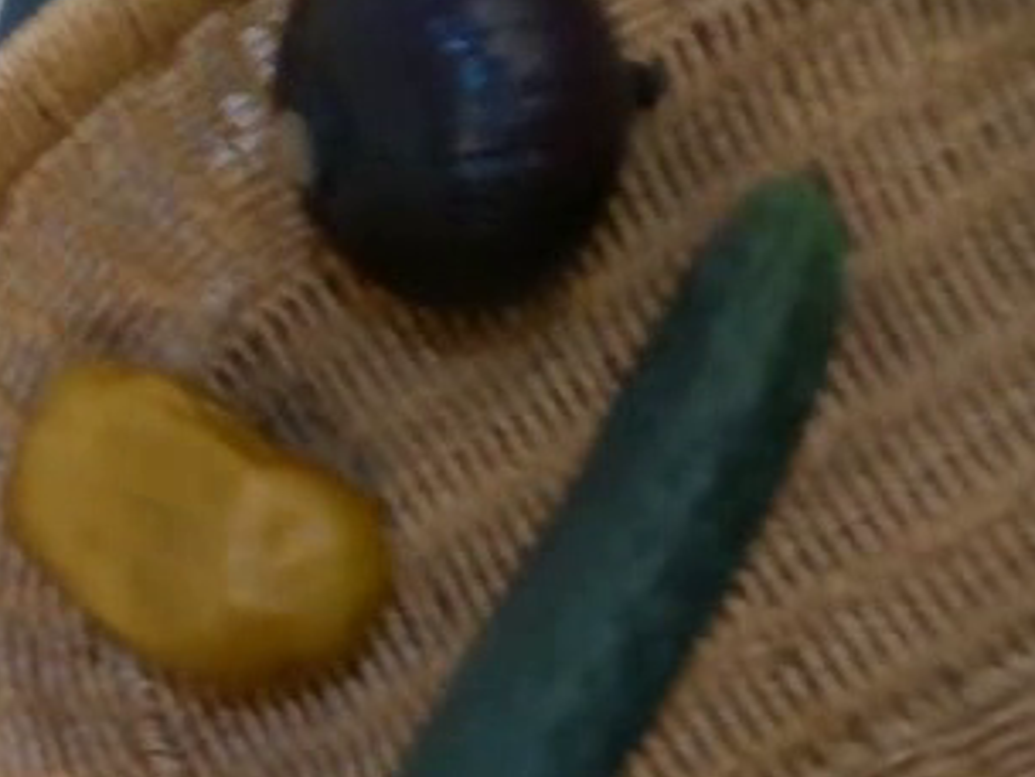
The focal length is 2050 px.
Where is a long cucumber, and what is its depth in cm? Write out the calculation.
Position in the image: (600, 628)
Edge pixels: (475, 639), (638, 739)
Apparent span = sqrt((638 - 475)**2 + (739 - 639)**2) = 191 px
Actual span ~ 3.6 cm
Distance = focal length * actual span / apparent span = 2050 * 3.6 / 191 = 38.6 cm
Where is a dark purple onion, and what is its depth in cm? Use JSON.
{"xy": [457, 90], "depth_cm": 40.8}
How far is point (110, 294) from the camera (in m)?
0.493
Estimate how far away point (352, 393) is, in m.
0.482
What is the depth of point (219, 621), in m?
0.429
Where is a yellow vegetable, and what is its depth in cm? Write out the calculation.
Position in the image: (199, 529)
Edge pixels: (22, 434), (362, 642)
Apparent span = sqrt((362 - 22)**2 + (642 - 434)**2) = 399 px
Actual span ~ 8.8 cm
Distance = focal length * actual span / apparent span = 2050 * 8.8 / 399 = 45.2 cm
